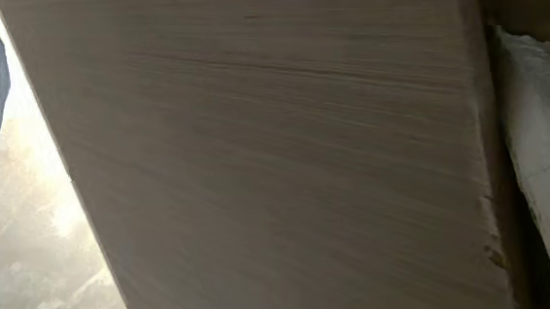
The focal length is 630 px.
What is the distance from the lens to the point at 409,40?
11.6cm

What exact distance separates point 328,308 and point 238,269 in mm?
44

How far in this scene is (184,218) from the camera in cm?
23.4

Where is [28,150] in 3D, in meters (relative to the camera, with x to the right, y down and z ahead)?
(-0.217, -0.003, 0.531)

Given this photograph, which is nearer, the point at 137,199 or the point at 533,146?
the point at 533,146

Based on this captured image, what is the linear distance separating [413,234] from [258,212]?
0.059 m

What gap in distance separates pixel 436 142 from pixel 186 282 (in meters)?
0.169

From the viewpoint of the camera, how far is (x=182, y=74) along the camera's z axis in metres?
0.182

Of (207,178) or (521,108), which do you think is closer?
(521,108)

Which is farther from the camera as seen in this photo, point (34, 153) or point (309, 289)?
point (34, 153)

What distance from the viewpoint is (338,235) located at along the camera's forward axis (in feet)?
0.539

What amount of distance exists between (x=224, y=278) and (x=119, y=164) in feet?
0.220

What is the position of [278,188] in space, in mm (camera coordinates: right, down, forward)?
(0, 9, 174)

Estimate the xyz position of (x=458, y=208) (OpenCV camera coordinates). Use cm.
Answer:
(3.4, 1.0, 12.7)

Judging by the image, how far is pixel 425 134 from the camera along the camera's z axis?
0.124m

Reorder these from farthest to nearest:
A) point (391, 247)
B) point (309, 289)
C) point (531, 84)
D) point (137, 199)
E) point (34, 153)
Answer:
1. point (34, 153)
2. point (137, 199)
3. point (309, 289)
4. point (391, 247)
5. point (531, 84)

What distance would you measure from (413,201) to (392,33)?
3.7cm

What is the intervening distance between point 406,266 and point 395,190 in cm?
2.1

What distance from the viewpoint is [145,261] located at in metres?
0.296

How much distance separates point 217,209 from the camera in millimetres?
209

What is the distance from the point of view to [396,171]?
136 mm

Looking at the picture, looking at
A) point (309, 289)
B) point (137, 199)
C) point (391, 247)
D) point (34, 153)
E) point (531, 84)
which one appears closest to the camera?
point (531, 84)

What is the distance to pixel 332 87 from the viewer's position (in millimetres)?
136
